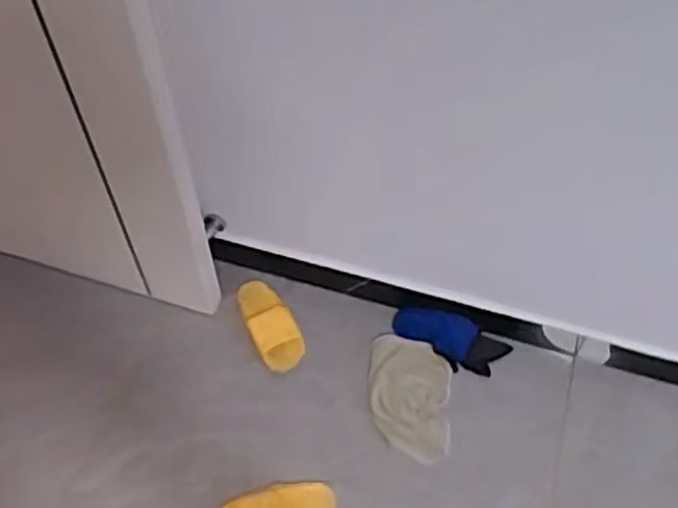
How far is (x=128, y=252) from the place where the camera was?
1472mm

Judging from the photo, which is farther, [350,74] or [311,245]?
[311,245]

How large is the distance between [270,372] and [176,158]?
0.448 m

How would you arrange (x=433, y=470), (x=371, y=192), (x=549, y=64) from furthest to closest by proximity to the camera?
(x=433, y=470)
(x=371, y=192)
(x=549, y=64)

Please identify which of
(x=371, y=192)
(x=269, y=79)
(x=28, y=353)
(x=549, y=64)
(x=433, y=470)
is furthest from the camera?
(x=28, y=353)

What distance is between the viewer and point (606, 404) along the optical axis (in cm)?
137.6

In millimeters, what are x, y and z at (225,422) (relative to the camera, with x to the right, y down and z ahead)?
(-211, 314, 1416)

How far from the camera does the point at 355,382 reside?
141.2 centimetres

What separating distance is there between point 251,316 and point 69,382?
0.400 m

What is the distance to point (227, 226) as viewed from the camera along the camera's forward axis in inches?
57.80

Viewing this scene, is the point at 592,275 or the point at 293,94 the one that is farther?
the point at 592,275

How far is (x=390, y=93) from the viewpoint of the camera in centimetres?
92.1

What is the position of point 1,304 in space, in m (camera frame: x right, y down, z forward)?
(-0.717, 0.108, 1.645)

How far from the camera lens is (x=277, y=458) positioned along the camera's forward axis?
4.482ft

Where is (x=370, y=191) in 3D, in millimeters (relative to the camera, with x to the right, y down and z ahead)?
(51, -101, 1205)

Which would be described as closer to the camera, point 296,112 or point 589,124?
point 589,124

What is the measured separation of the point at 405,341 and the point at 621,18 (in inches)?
34.85

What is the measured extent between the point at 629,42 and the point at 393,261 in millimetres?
716

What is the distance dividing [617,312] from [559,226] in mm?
246

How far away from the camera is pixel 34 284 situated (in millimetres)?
1626

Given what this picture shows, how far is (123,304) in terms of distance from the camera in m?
1.587

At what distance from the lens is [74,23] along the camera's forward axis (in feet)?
3.211

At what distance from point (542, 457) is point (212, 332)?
0.684 meters
